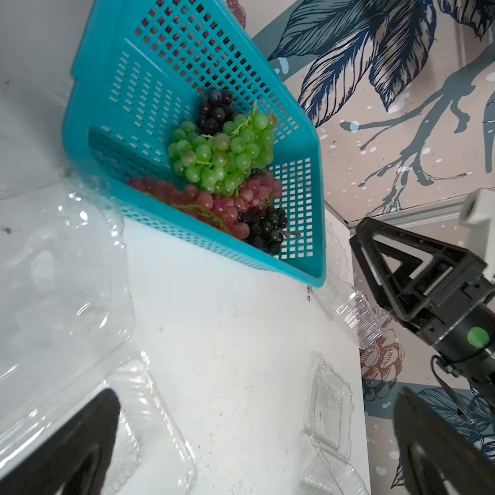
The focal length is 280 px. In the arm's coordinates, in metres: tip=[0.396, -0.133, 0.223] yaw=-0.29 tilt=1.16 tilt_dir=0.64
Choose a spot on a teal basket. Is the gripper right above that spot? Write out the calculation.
Teal basket: at (160, 50)
Spot straight below the gripper: (35, 374)
Error right in the picture ≈ 0.039 m
Error up in the picture ≈ 0.335 m
Picture right, in the arm's axes = (cos(yaw), sin(yaw)) = (cos(-0.29), sin(-0.29)) = (0.958, -0.286)
Picture up, in the arm's axes = (-sin(yaw), cos(yaw)) = (0.286, 0.958)
Move = error right × picture right + error up × picture up = 0.039 × (0.958, -0.286) + 0.335 × (0.286, 0.958) = (0.133, 0.310) m
Target = tip + move = (0.396, -0.133) + (0.133, 0.310) = (0.529, 0.177) m
Length of the move = √(0.133² + 0.310²) = 0.337 m
Lined up (within 0.02 m)? 0.337 ≥ 0.02, so no
